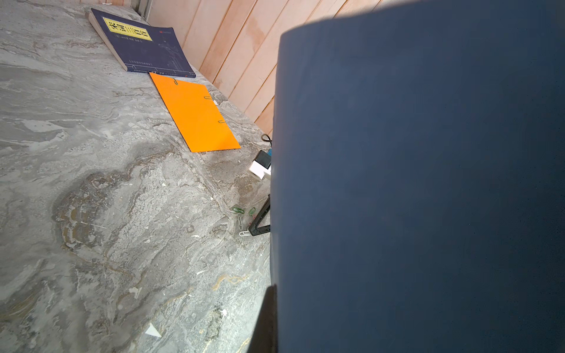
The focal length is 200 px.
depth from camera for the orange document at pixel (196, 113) Approximately 47.7 cm.
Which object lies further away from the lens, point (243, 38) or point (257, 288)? Point (243, 38).
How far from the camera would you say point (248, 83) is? Approximately 64.3 cm.
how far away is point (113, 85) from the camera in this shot Approximately 36.9 cm.
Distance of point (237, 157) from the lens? Approximately 49.6 cm.
